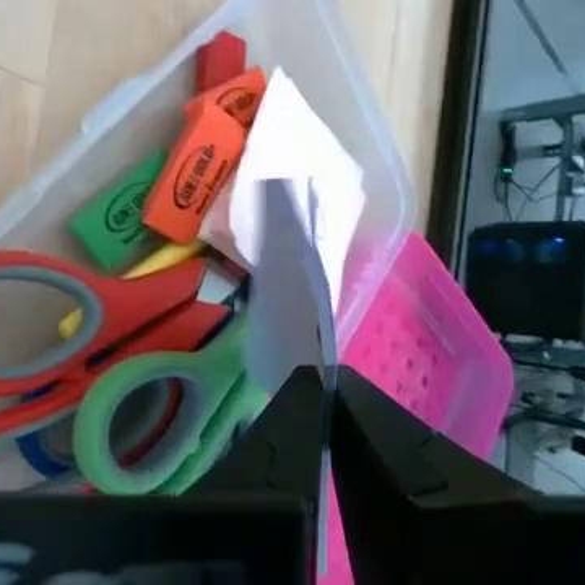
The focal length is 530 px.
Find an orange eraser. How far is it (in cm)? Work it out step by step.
Pixel: (207, 151)
Edges: (162, 233), (227, 116)
Span in pixels = √((227 − 162)² + (233 − 116)²) = 134 px
True span ≈ 4.7 cm
Depth = focal length × true span ÷ span in pixels = 530 × 4.7 ÷ 134 = 18.6 cm
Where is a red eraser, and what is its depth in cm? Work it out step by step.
Pixel: (221, 54)
Edges: (208, 42), (227, 80)
Span in pixels = √((227 − 208)² + (80 − 42)²) = 42 px
True span ≈ 1.5 cm
Depth = focal length × true span ÷ span in pixels = 530 × 1.5 ÷ 42 = 18.9 cm
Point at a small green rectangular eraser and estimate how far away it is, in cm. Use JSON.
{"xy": [106, 225], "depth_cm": 17.2}
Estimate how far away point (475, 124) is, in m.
0.345
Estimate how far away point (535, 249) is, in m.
2.148
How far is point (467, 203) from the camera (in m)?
0.344
